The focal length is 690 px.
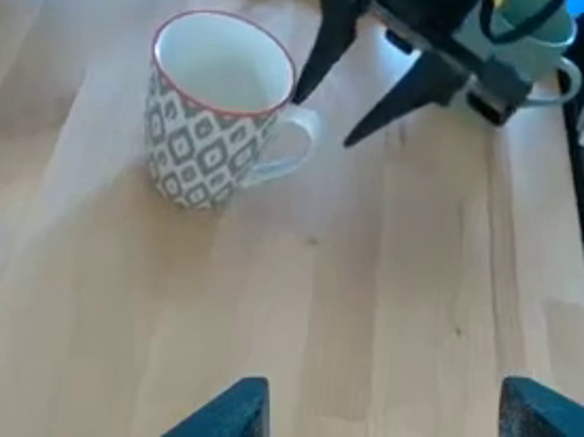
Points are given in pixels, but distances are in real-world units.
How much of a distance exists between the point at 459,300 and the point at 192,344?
8.16 inches

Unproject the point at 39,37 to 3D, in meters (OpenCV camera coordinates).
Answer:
(-0.184, -0.131, 0.523)

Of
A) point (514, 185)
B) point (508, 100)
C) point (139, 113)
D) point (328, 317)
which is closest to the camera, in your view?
point (508, 100)

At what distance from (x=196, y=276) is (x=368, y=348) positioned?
0.124 meters

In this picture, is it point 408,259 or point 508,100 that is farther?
point 408,259

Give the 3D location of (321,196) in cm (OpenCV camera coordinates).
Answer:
(2.3, -1.6, 52.2)

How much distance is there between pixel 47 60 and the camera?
1.684 feet

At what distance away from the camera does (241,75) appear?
447 millimetres

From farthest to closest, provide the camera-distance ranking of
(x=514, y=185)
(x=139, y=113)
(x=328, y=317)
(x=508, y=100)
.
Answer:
(x=514, y=185), (x=139, y=113), (x=328, y=317), (x=508, y=100)

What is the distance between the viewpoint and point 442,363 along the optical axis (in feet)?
1.536

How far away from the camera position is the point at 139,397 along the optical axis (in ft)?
1.273

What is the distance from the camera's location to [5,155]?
0.455 meters

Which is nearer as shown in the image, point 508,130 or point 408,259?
point 408,259

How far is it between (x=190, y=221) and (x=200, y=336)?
8.6 centimetres

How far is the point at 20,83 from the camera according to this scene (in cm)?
49.3

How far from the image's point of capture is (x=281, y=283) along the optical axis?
18.30 inches

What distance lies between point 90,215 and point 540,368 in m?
0.336

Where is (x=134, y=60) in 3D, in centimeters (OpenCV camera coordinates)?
(-11.9, -11.9, 54.0)

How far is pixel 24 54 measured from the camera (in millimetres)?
509

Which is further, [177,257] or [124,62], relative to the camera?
[124,62]

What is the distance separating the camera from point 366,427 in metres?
0.421

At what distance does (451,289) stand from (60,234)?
0.909ft

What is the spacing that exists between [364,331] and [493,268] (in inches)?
5.43
